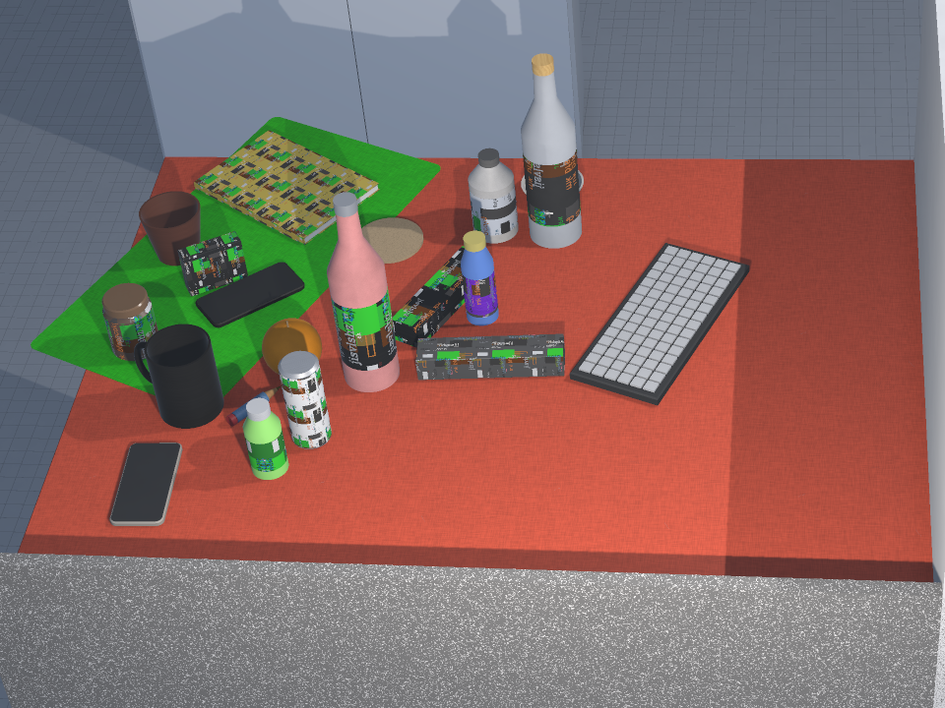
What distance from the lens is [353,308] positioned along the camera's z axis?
9.308ft

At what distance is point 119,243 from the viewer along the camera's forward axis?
433.9cm

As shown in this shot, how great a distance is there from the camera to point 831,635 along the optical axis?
2505mm

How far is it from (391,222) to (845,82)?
1650 mm

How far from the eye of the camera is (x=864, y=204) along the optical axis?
3145 mm

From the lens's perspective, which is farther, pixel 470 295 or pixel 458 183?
pixel 458 183

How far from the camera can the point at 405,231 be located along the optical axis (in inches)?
125.28

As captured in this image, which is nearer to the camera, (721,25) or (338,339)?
(338,339)

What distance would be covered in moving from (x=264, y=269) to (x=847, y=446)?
2.920ft

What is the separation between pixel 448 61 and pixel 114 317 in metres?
1.456

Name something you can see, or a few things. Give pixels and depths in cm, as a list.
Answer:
- coaster [394, 238]: 317.2 cm
- marker [242, 411]: 290.9 cm

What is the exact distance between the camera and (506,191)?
309.8 centimetres

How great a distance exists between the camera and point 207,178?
10.851ft

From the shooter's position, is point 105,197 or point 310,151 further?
point 105,197

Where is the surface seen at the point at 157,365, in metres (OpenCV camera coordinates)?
(-0.413, 0.015, 2.846)

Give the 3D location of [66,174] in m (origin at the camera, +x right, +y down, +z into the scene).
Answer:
(-0.846, -0.374, 4.529)

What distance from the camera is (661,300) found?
9.846ft

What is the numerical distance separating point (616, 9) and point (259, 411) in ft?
7.511
